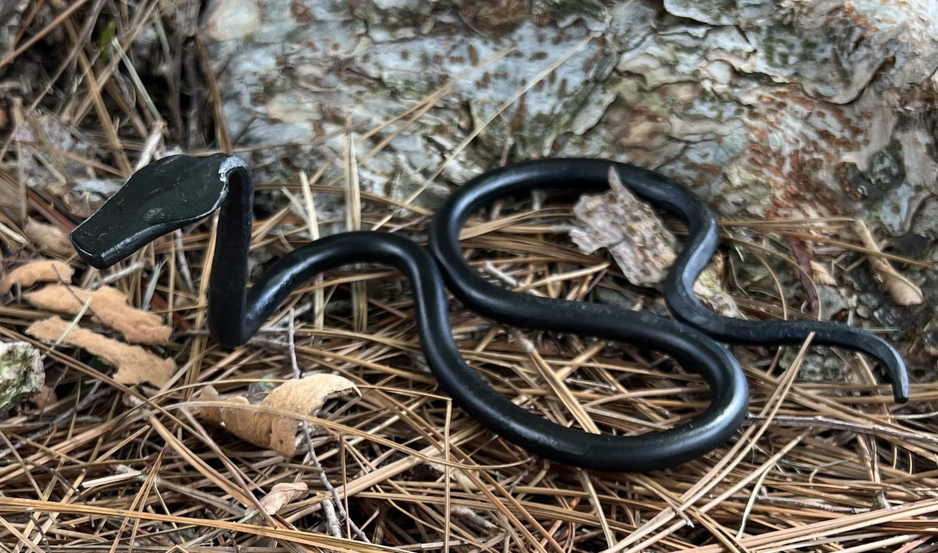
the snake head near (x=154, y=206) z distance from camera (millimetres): 188
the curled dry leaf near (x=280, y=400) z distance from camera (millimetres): 223
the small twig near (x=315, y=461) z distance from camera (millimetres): 222
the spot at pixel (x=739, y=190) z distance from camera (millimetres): 308
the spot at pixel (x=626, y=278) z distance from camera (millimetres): 298
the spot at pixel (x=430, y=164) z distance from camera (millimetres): 319
